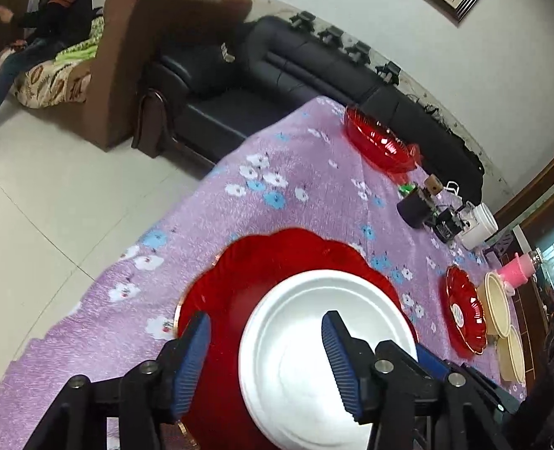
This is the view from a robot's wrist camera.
Q1. Is the camera closer to the point at (80, 129) than to the point at (184, 200)? (yes/no)
A1. No.

Q2. What's the depth to the point at (269, 286) (cm)? Spell it out.
A2. Seventeen centimetres.

Q3. Estimate the real-world distance between the point at (269, 286) and the point at (334, 424). Answer in cm. Spell it out.
A3. Ten centimetres.

Q4. Could you estimate how far the point at (334, 424) is from the camera (cm)? Spell it out.
A4. Twelve centimetres.

Q5. What's the depth to the point at (311, 217) (cm)? Spell it out.
A5. Twenty-eight centimetres.

Q6. How far away does the point at (174, 360) sit from the point where this was shot (cm)? Spell it out.
A6. Eight centimetres.

Q7. How far back from the lens is the point at (73, 149) (cm)? Spell it out.
A7. One hundred two centimetres.

Q8. What is the true 3D distance from the point at (311, 217) to the point at (80, 129) (cm)? Spell it out.
A8. One hundred forty-four centimetres.

